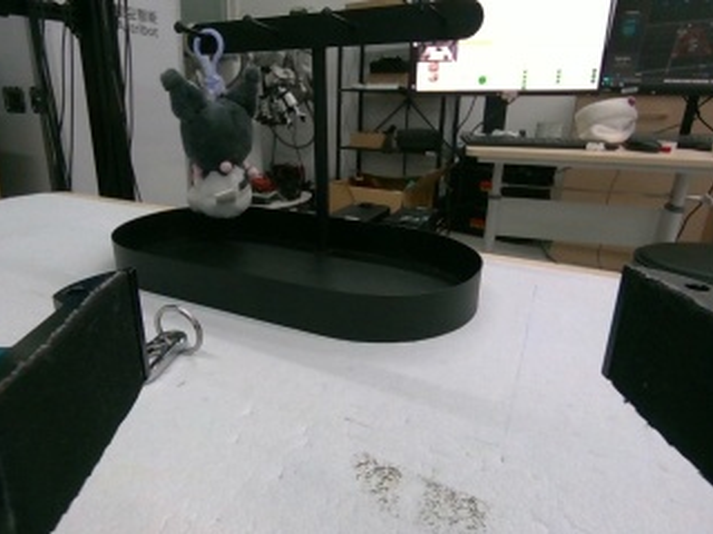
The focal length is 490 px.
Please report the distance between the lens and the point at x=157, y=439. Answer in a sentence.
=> The distance from the camera to the point at x=157, y=439 is 7.7in.
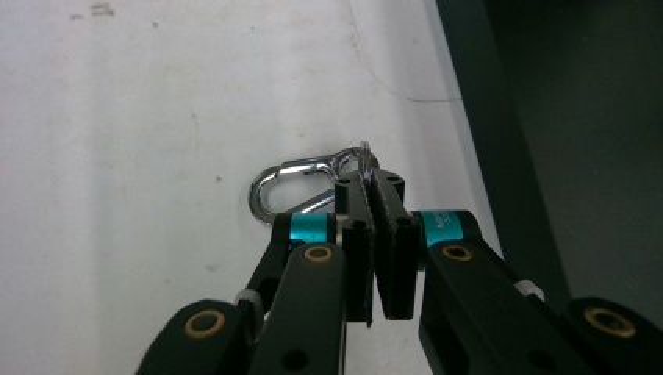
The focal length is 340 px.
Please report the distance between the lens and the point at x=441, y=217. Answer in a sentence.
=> The distance from the camera to the point at x=441, y=217 is 3.1in.
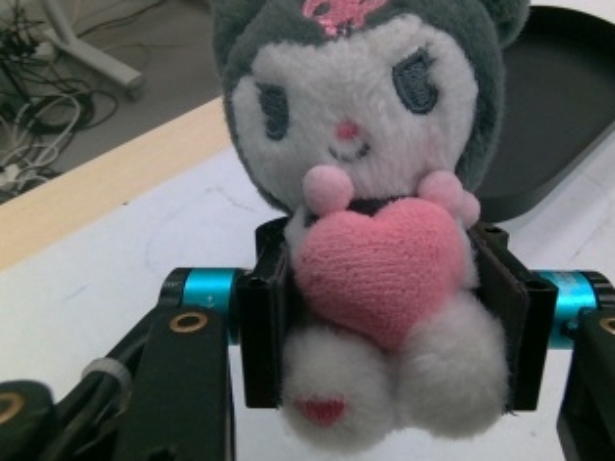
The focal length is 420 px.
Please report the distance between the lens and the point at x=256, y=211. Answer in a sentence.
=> The distance from the camera to the point at x=256, y=211 is 11.9in.
